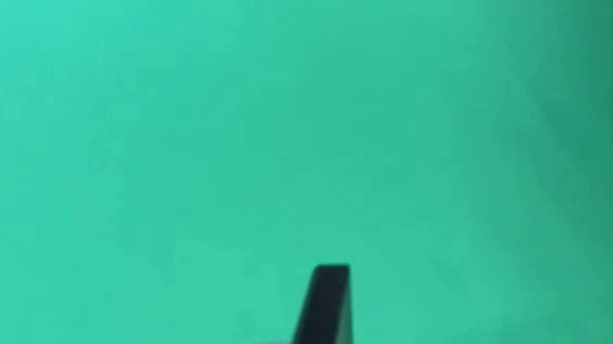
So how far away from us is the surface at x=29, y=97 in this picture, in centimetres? 58.5 cm or so.
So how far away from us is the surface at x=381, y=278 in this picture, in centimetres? 52.6 cm or so.
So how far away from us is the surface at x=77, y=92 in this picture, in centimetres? 57.7 cm or so.
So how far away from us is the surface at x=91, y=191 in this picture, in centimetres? 57.4 cm or so.
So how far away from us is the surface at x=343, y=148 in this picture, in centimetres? 53.3 cm or so.
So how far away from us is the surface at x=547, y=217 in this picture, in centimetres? 50.1 cm or so.
